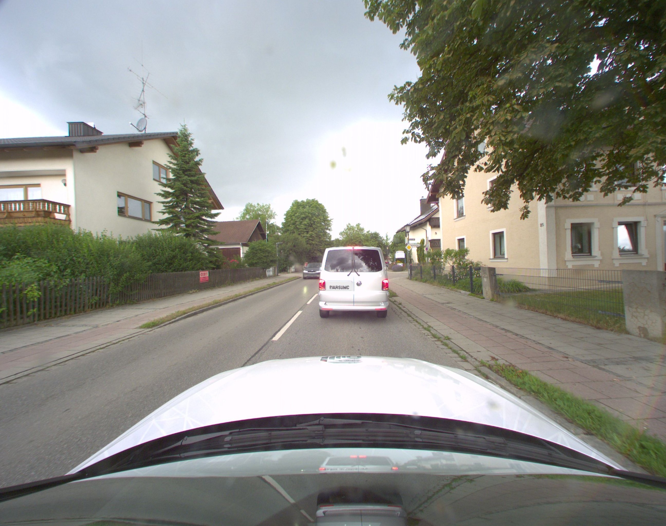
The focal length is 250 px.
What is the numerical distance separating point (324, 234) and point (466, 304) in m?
44.7

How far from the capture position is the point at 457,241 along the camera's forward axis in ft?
56.8

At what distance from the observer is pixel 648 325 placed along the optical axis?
410 cm

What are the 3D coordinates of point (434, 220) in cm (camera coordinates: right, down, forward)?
(1393, -579, 3594)

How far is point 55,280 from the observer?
266 inches

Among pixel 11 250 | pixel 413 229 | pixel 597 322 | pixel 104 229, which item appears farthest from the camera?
pixel 413 229

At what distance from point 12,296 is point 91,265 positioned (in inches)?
100

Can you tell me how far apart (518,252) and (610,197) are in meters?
3.79

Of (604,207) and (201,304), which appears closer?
(201,304)

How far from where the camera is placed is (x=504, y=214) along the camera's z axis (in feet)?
41.3

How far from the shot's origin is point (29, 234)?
969 cm

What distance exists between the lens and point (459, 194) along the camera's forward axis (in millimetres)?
5626

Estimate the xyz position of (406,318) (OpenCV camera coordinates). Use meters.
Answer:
(1.89, 1.53, 6.84)

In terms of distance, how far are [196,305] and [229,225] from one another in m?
36.8

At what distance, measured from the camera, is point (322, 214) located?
5120cm

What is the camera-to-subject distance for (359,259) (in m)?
6.29

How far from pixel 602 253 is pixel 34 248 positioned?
2121 cm

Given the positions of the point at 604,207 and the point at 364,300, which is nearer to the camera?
the point at 364,300

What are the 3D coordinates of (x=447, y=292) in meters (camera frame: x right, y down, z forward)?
(4.88, 1.37, 11.05)

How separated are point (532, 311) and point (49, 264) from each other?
1420cm

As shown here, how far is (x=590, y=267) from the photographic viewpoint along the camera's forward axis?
1028cm

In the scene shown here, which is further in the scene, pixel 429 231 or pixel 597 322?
pixel 429 231

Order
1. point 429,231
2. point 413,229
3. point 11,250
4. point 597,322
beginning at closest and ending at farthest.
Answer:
point 597,322, point 11,250, point 429,231, point 413,229
